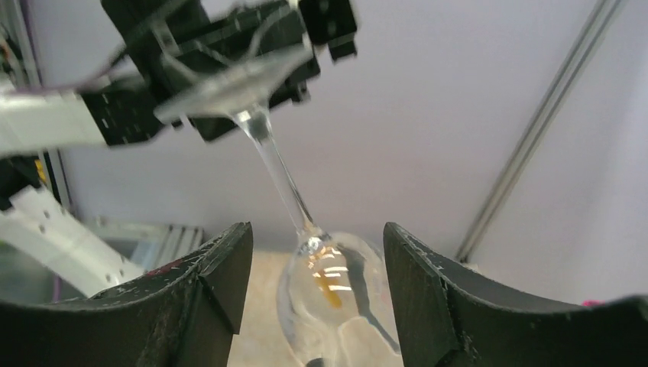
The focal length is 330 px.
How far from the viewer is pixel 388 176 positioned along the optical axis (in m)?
0.790

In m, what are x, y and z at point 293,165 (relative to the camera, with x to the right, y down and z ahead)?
(-0.071, -0.045, 0.749)

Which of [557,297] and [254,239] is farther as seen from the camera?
[254,239]

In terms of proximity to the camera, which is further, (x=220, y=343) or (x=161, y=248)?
(x=161, y=248)

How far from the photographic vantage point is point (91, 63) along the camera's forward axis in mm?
591

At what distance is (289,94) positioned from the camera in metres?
0.260

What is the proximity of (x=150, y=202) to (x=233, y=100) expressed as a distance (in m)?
0.731

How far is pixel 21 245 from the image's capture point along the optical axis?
0.401 meters

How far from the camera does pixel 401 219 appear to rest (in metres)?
0.864

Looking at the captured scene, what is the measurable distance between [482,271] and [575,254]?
27.3cm

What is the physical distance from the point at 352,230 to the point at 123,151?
22.23 inches

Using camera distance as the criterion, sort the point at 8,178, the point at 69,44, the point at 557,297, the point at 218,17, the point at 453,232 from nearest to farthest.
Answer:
the point at 218,17, the point at 8,178, the point at 69,44, the point at 557,297, the point at 453,232

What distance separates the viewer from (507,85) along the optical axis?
0.694m

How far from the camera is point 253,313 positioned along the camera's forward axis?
0.661 m

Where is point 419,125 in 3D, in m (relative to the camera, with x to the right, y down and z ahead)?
(0.210, -0.132, 0.726)

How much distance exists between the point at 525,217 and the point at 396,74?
0.460m

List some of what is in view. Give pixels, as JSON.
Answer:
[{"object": "bowl", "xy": [328, 299]}]

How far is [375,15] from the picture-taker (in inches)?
23.57
